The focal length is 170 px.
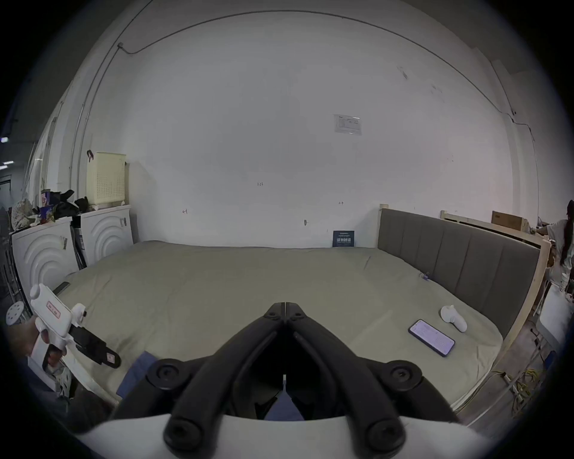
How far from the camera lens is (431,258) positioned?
24.04 inches

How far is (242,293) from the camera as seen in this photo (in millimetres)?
619

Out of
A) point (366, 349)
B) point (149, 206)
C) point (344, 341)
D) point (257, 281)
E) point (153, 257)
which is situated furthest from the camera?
point (149, 206)

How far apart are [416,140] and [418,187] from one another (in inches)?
17.43

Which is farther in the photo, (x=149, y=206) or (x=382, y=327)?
(x=149, y=206)

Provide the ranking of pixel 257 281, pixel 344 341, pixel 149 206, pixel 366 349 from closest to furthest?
pixel 366 349
pixel 344 341
pixel 257 281
pixel 149 206

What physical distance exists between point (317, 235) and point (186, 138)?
134.2 centimetres

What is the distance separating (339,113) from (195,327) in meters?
1.543

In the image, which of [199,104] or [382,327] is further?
[199,104]

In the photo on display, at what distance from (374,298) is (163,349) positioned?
2.317 feet

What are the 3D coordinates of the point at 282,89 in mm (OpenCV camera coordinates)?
(-37, -1113, 1048)

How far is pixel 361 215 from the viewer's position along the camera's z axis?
125.2 centimetres

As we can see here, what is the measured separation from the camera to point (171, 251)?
1021 mm

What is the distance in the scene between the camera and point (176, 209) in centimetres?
122.4

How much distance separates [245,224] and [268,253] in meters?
0.315

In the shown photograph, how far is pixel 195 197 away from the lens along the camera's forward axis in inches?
47.62

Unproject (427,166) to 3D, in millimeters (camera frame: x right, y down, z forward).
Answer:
(1324, -592, 1164)

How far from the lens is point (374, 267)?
31.99 inches

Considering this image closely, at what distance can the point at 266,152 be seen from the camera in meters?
1.158

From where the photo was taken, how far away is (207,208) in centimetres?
122.7

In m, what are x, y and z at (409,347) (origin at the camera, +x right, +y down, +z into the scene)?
(0.340, 0.326, 0.313)

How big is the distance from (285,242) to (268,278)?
54.7 centimetres
